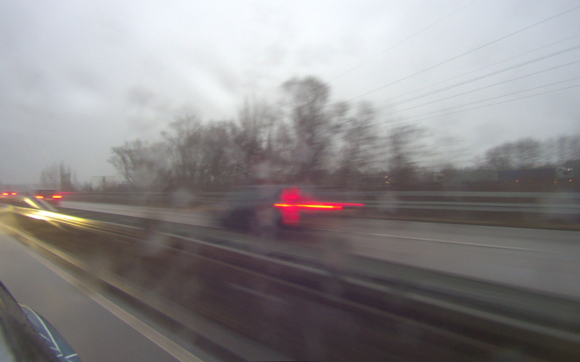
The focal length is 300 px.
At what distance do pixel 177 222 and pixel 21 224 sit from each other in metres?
5.65

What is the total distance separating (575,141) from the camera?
2212 cm

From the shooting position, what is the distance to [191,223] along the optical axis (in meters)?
12.8

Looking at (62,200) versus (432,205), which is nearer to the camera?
(432,205)

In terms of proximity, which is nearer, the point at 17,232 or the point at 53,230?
the point at 53,230

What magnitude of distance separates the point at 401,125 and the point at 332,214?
37.9ft

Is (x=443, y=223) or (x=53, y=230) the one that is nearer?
(x=53, y=230)

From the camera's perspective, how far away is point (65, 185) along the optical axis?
65.4m

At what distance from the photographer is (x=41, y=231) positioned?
9300 mm

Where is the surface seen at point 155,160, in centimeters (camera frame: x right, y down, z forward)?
(-1692, -244, 3914)

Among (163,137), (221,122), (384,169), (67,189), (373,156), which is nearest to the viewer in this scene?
(384,169)

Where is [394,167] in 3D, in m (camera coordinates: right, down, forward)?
(6.38, -0.69, 17.69)

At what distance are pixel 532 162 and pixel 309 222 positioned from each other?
2263 cm

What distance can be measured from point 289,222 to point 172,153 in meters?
37.5

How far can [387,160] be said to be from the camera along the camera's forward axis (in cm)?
1687

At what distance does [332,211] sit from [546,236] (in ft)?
28.1

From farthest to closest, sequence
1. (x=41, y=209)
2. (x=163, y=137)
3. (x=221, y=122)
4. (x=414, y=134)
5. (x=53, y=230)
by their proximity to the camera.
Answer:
(x=163, y=137)
(x=221, y=122)
(x=414, y=134)
(x=41, y=209)
(x=53, y=230)

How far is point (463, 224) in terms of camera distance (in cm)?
1127

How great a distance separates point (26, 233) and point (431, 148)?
63.1 ft

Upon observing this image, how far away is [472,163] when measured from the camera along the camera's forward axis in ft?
49.8

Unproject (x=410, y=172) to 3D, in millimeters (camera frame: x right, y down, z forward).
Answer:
(7421, -427, 17893)

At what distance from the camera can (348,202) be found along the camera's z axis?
660 cm

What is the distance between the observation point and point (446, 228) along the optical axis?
11.9 m
